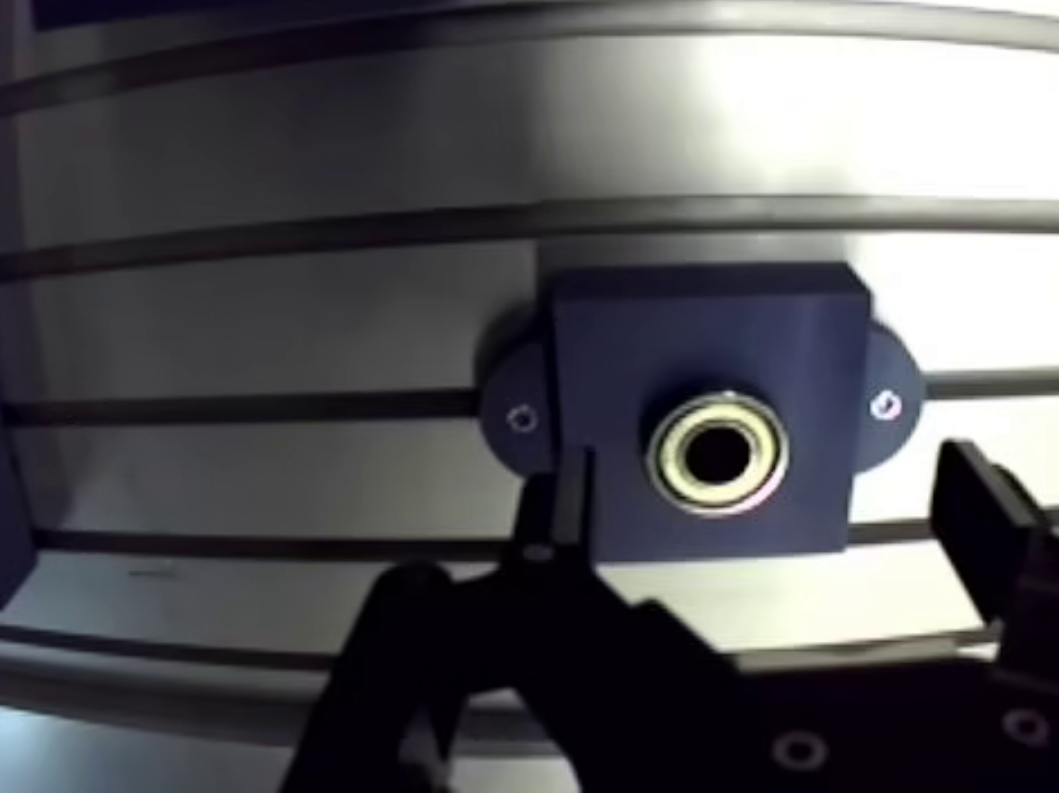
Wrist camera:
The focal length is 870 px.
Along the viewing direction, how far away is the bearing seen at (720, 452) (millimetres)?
Around 211 millimetres
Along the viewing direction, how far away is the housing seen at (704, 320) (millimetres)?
Around 197 millimetres
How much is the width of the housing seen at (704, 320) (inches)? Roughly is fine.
Around 3 inches
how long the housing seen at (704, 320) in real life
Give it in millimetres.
Around 118 millimetres
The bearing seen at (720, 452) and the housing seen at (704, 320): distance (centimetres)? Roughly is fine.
Around 3 centimetres
